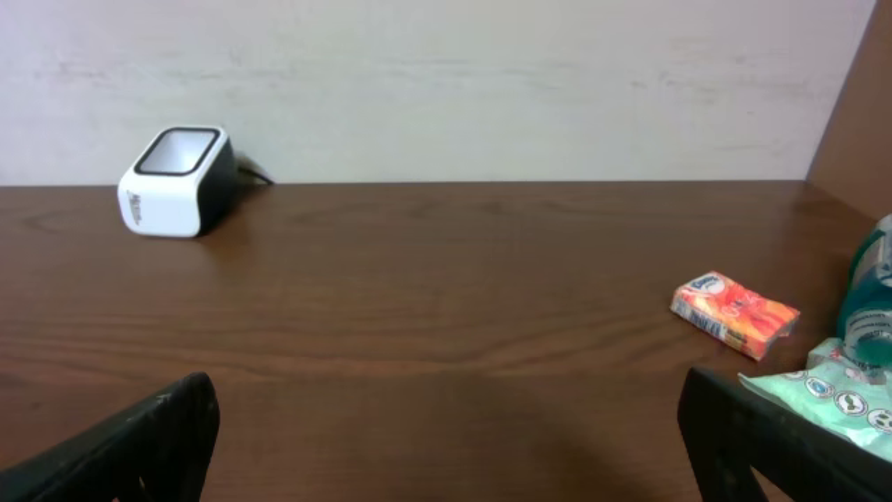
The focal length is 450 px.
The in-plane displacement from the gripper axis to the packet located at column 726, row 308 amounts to 22.2 centimetres right and 11.8 centimetres down.
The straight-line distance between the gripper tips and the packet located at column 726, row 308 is 34.1 centimetres.
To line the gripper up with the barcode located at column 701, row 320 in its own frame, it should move 20.6 centimetres right and 12.9 centimetres down.
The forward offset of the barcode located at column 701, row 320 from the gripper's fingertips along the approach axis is 23.3 centimetres.
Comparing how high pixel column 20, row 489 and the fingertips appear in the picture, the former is lower.
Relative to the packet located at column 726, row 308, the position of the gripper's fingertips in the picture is lower.
